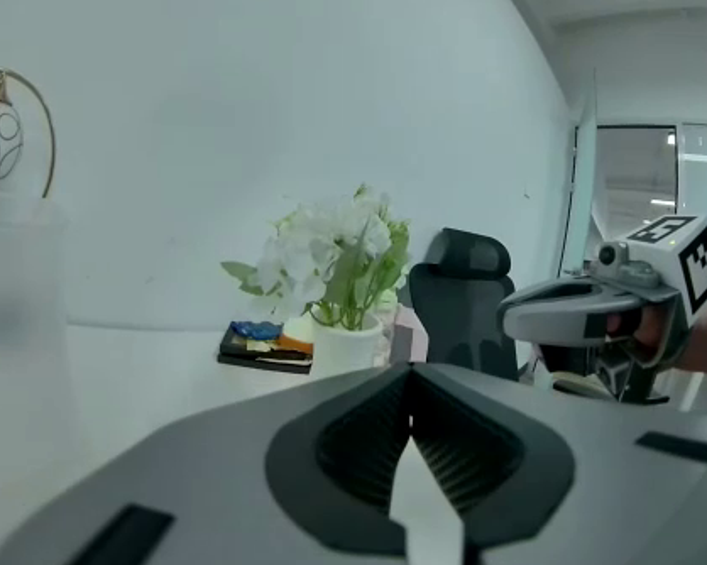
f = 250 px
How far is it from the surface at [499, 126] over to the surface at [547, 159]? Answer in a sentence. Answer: The distance is about 732 mm.
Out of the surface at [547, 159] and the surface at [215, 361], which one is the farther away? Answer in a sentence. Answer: My answer is the surface at [547, 159].
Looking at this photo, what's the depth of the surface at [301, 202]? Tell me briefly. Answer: Somewhere near 573 mm.
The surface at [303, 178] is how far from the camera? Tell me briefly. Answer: 558 mm.
